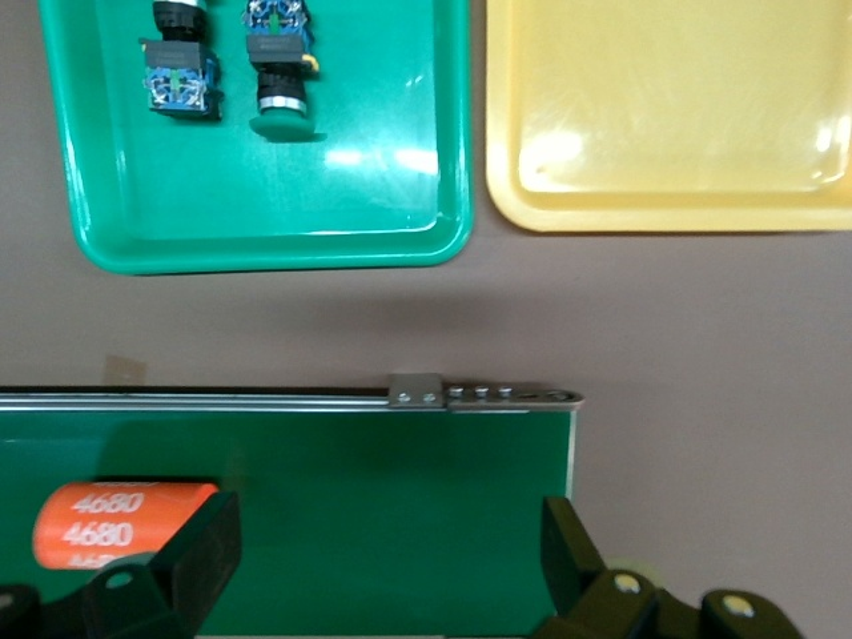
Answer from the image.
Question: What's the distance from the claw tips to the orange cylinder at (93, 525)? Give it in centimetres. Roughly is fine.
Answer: The orange cylinder at (93, 525) is 22cm away.

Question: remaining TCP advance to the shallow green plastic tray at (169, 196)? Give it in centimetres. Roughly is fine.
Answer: 20cm ahead.

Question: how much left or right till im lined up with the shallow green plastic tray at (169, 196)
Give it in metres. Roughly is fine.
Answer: My estimate is 0.16m left.

